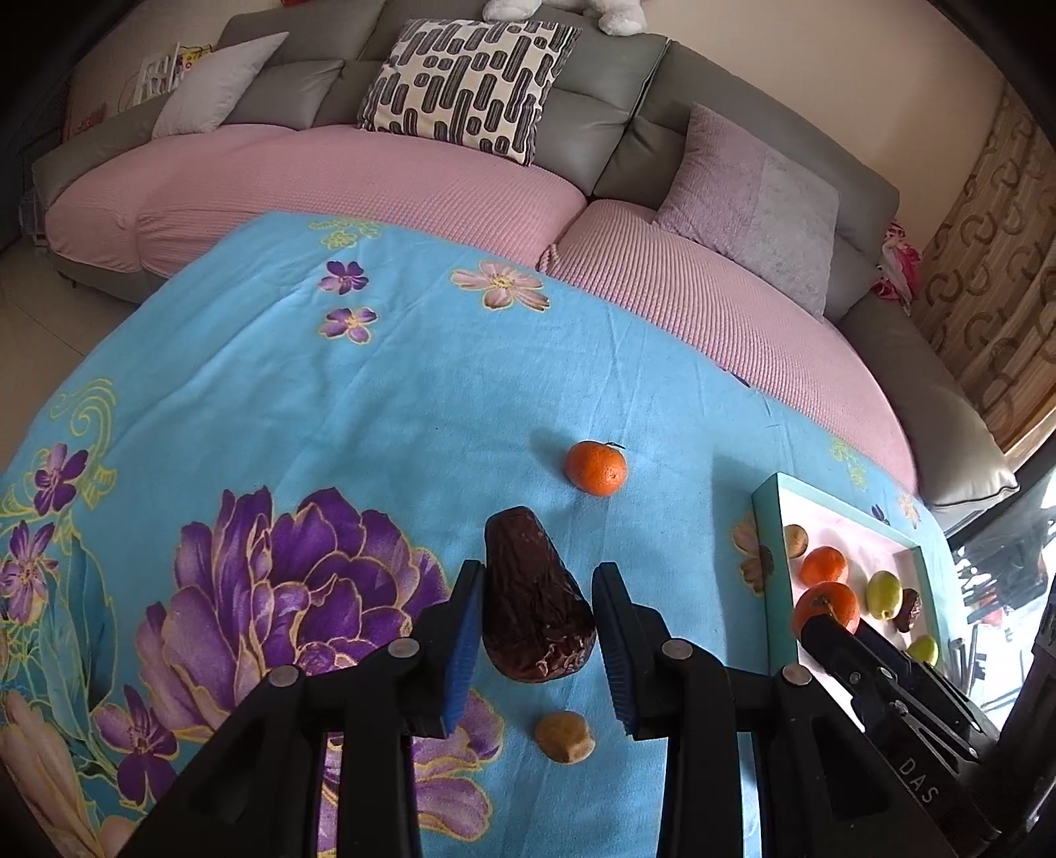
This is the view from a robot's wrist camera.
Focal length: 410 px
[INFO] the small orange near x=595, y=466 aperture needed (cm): 4
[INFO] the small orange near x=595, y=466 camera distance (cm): 22
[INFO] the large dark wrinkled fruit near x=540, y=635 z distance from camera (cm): 10
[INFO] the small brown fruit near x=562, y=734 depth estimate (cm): 14
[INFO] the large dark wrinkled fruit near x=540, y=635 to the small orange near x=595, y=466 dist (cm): 14
